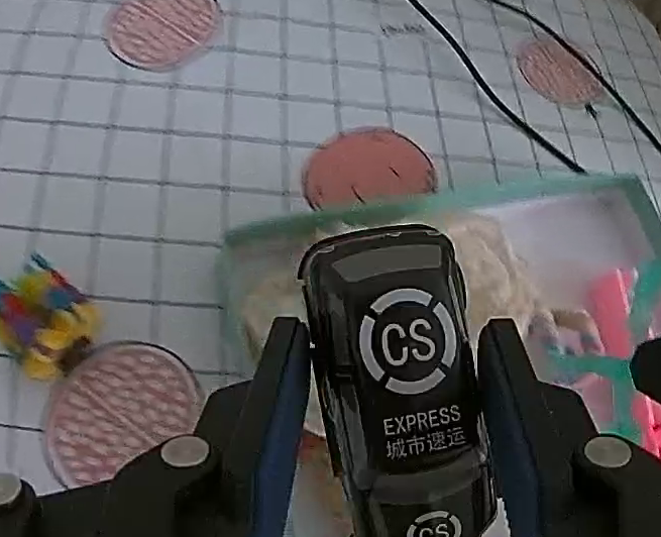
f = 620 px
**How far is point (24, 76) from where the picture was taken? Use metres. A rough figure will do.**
0.28 m

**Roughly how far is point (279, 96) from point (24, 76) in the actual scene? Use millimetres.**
137 mm

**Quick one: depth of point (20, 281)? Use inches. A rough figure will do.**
8 in

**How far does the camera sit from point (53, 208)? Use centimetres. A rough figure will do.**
26 cm

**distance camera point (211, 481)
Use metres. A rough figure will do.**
0.08 m

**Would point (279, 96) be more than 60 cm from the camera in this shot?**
no

